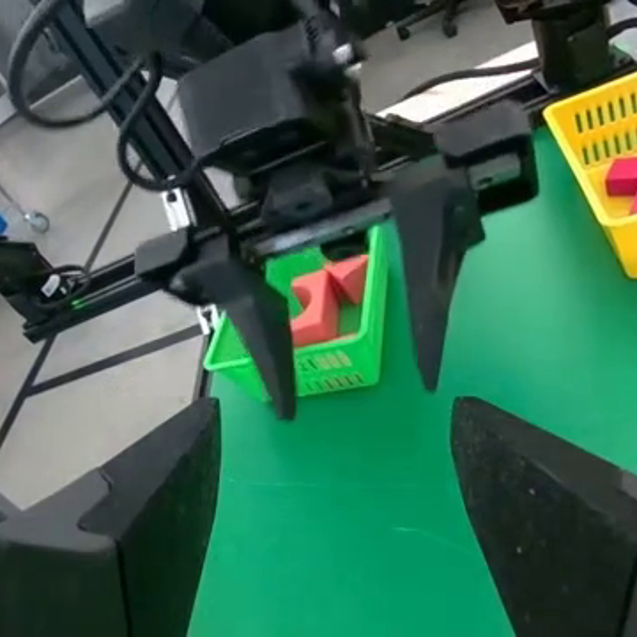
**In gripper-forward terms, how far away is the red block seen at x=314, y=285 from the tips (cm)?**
31.5 cm.

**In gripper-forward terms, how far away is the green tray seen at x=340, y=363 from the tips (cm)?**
22.5 cm.

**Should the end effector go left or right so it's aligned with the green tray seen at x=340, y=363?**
Right.

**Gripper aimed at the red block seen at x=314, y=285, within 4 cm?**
No.

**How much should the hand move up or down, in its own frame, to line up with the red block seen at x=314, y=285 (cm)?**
Down: 6.9 cm.

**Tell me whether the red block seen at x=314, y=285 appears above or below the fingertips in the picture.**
Above.

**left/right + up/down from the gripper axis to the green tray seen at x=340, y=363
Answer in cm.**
Right: 2.7 cm, then down: 9.2 cm.

